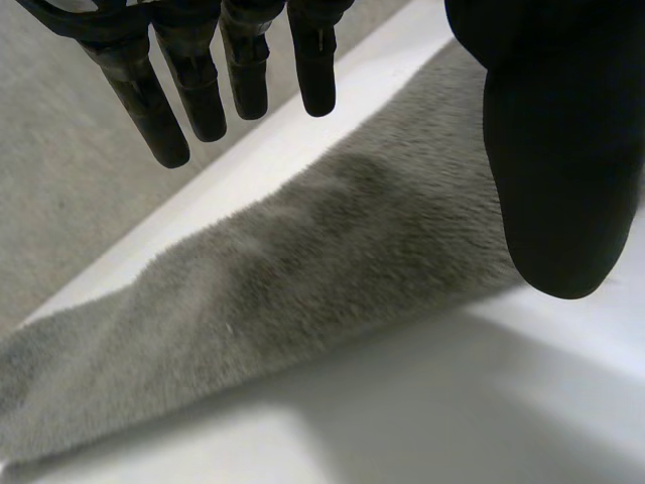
**In this picture, how far from the camera is point <186, 177>?**
71.3 cm

**What is the depth value of point <28, 136>?**
58.6 cm

**If I drew a straight line from point <156, 56> to point <407, 57>, how long would it be?**
41.7 cm

